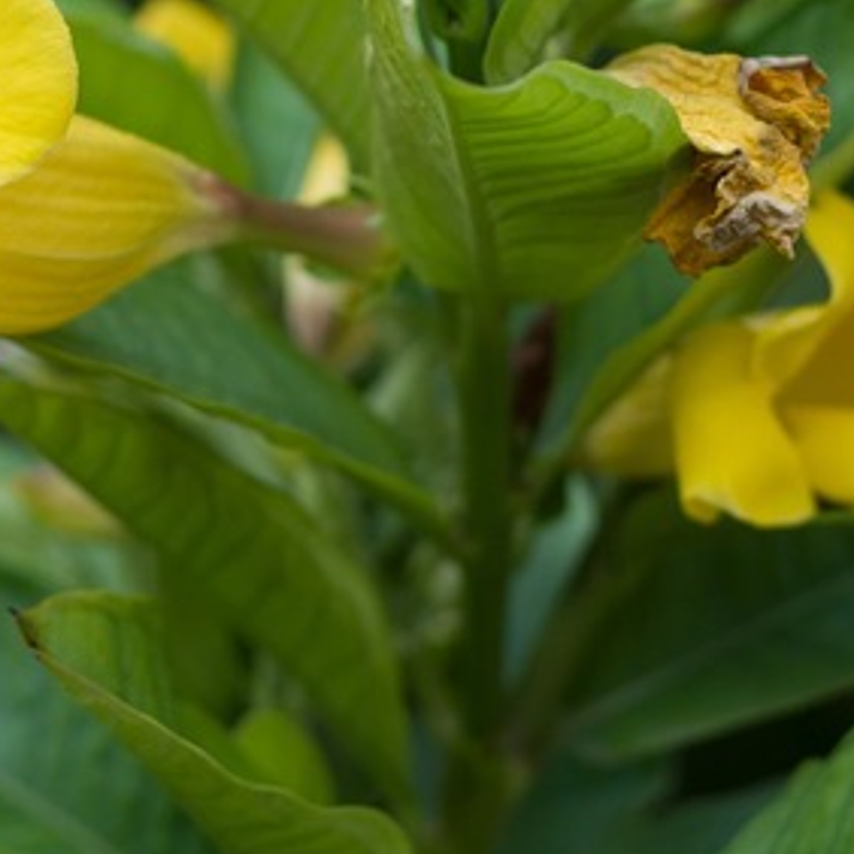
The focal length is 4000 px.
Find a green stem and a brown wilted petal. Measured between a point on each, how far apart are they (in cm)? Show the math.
Green stem: at (479, 601), depth ≈ 38.4 cm
Brown wilted petal: at (734, 149), depth ≈ 33.3 cm
Gap in the image plane ≈ 4.5 cm
Depth gap = 38.4 - 33.3 = 5.1 cm
Straight-line distance = √(gap in the image plane² + depth gap²) = √(4.5² + 5.1²) = 6.8 cm
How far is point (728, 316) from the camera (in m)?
0.368
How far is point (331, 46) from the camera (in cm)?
37.5
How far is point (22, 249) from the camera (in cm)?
34.8
